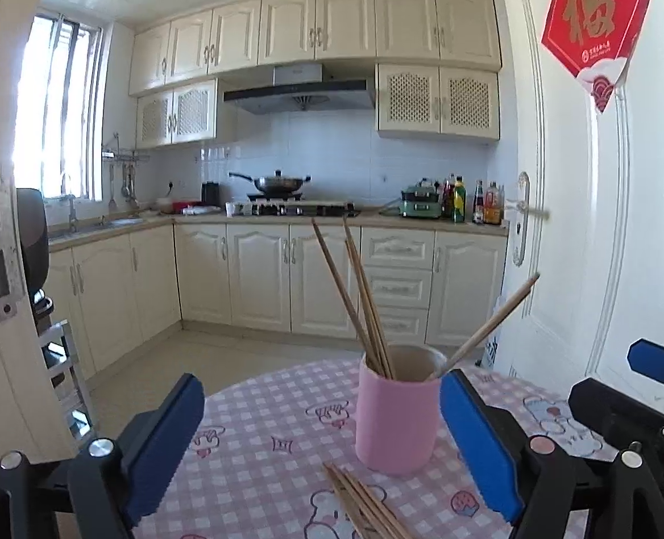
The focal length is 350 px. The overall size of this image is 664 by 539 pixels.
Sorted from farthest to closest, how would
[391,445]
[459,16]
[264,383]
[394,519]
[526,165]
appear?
[459,16], [526,165], [264,383], [391,445], [394,519]

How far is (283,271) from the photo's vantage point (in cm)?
202.4

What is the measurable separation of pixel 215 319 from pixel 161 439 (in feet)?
7.428

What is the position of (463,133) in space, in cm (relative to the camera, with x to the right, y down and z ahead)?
(78.5, -81.9, 188.6)

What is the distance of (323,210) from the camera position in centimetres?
207.4

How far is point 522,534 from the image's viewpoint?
0.045 m

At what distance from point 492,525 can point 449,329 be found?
1.783 metres

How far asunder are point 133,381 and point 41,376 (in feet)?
5.112

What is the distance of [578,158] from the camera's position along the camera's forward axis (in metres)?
0.556

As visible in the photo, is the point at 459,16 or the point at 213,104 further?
the point at 213,104

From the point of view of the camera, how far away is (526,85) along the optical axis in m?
0.721

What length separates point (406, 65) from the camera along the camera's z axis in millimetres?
1838

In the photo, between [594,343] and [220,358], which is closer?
[594,343]

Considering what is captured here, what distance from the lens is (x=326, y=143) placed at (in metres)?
2.321

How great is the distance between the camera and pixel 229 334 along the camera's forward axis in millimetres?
2190

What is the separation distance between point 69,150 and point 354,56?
1.938 metres

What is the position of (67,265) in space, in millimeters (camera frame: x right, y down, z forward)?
(-1179, -29, 1244)

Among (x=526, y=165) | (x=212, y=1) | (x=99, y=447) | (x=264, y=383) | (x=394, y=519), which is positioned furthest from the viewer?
(x=212, y=1)

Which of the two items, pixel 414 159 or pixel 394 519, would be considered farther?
pixel 414 159

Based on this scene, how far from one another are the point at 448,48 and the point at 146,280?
7.346 ft

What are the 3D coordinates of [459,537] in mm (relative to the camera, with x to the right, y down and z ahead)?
(104, 213, 205)

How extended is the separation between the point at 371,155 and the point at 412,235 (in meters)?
0.760

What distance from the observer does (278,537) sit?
0.698 feet
